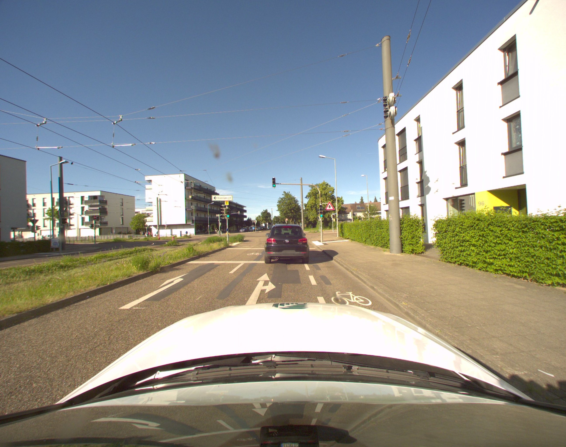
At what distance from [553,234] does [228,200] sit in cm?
1796

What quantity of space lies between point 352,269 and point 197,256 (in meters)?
7.45

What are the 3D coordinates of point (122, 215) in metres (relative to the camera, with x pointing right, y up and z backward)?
(-51.01, 2.12, -65.66)

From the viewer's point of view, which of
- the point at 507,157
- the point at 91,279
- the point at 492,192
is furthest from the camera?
the point at 492,192

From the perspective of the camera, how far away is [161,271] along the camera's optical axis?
24.3 ft

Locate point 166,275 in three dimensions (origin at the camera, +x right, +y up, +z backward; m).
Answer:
(-3.87, -1.69, -6.81)

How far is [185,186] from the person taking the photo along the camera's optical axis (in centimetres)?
5656

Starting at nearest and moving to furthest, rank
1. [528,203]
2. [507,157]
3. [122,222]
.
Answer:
[528,203]
[507,157]
[122,222]

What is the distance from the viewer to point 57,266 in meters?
8.89

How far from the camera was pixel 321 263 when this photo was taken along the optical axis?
865cm

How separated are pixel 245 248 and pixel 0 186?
24.2 m

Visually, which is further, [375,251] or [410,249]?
[375,251]

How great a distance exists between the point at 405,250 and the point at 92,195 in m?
77.1

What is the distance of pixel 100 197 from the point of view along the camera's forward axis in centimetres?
5891

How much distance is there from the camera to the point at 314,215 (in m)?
48.6

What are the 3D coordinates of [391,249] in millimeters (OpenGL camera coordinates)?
(4794, -1245, -9734)

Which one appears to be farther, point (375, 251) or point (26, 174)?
point (26, 174)

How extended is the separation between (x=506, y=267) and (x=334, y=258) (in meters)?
5.31

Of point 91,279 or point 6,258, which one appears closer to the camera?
point 91,279

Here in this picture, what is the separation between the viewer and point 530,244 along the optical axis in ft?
15.1

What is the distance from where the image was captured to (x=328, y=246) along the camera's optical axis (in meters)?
14.0

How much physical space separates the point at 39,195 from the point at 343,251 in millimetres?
87529

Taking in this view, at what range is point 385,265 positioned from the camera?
23.0ft
